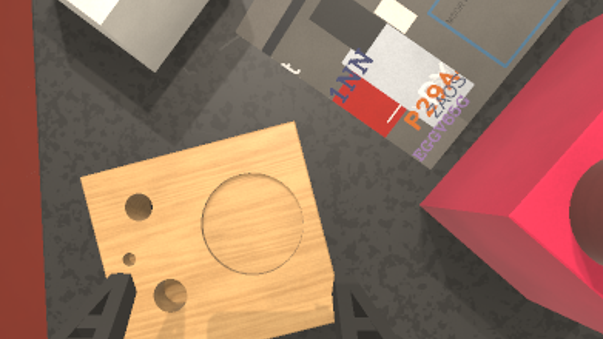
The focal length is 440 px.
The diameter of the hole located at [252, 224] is 38 millimeters.
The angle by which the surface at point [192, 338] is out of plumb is 90°.
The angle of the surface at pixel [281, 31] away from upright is 74°.
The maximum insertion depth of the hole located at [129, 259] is 6 millimeters.
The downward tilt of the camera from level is 87°.
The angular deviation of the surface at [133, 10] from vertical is 0°.
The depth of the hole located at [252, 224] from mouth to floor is 3 millimeters.
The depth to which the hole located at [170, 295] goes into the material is 14 millimeters.
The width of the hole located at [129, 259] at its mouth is 5 millimeters.
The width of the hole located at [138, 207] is 10 millimeters.
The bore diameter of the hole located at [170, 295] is 13 millimeters.
